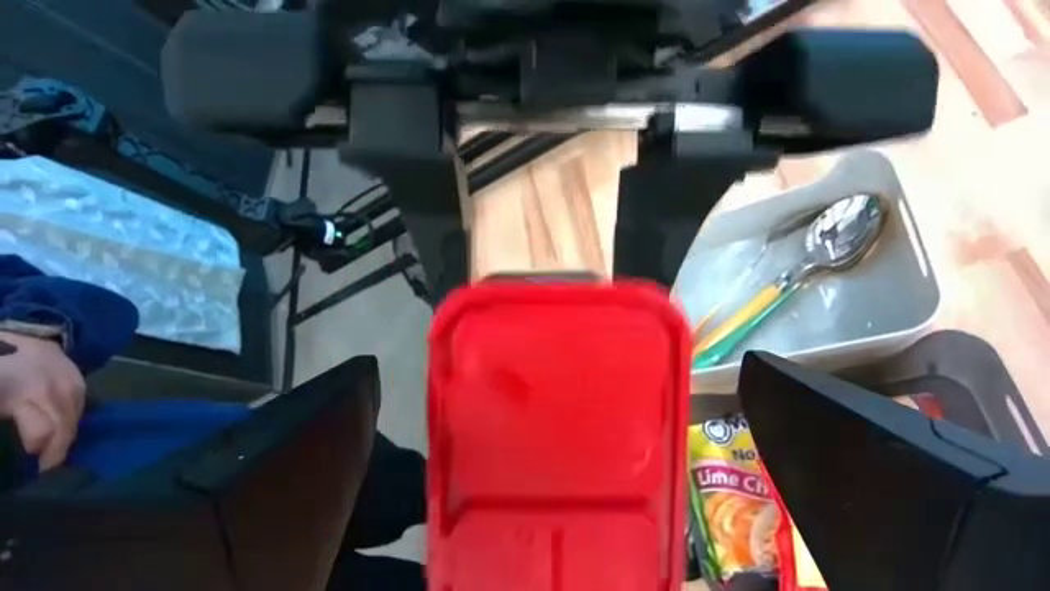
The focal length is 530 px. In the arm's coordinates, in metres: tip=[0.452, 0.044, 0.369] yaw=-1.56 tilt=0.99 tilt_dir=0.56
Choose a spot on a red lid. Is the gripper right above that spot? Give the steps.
Red lid: pixel (560, 355)
Going straight down, the gripper lands at: (571, 380)
Error right in the image: about 0.009 m, ignoring height (the point only appears left of the landing spot because of the viewpoint)
Error up in the image: about -0.001 m
Image right, in the arm's axes = (cos(yaw), sin(yaw)) = (cos(-1.56), sin(-1.56)) = (0.011, -1.000)
Image up, in the arm's axes = (-sin(yaw), cos(yaw)) = (1.000, 0.011)
Move = error right * image right + error up * image up = 0.009 * (0.011, -1.000) + (-0.001) * (1.000, 0.011) = (-0.001, -0.009) m
Target = tip + move = (0.452, 0.044) + (-0.001, -0.009) = (0.451, 0.035) m
Distance to move = sqrt((-0.001)^2 + (-0.009)^2) = 0.009 m
Lined up (within 0.02 m)? 0.009 < 0.02, so yes
